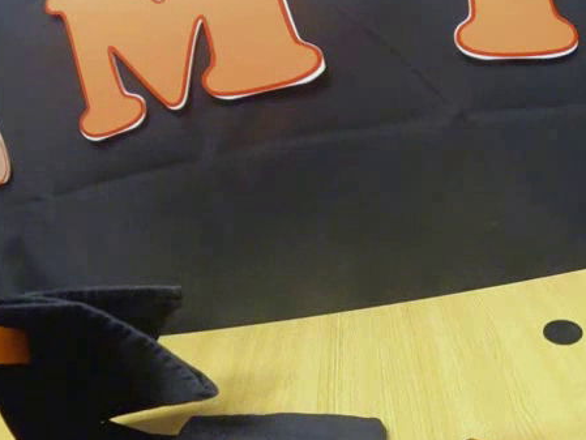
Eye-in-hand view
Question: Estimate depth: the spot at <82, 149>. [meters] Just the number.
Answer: 0.563

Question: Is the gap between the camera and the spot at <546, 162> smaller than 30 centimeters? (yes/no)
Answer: No.

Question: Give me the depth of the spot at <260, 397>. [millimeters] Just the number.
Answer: 485

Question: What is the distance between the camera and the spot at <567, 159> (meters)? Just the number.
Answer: 0.457

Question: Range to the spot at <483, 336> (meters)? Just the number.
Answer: 0.476

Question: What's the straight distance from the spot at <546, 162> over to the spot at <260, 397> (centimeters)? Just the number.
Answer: 50.5

